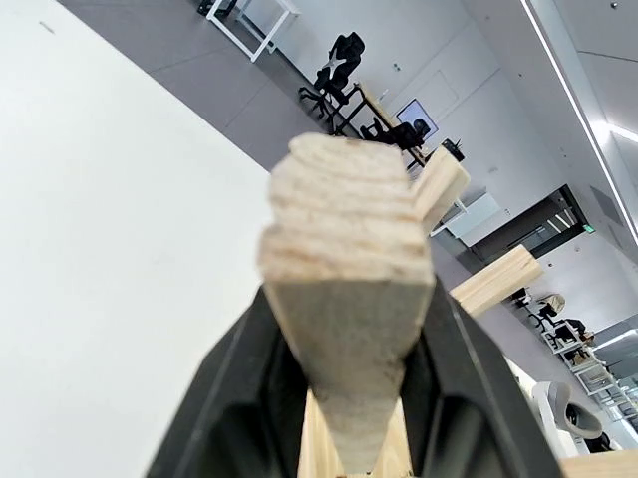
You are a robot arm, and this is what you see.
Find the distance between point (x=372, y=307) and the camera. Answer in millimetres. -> Close to 56 millimetres.
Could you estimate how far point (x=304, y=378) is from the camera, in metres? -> It's about 0.070 metres away.
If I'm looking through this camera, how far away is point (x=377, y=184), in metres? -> I'd estimate 0.068 metres.
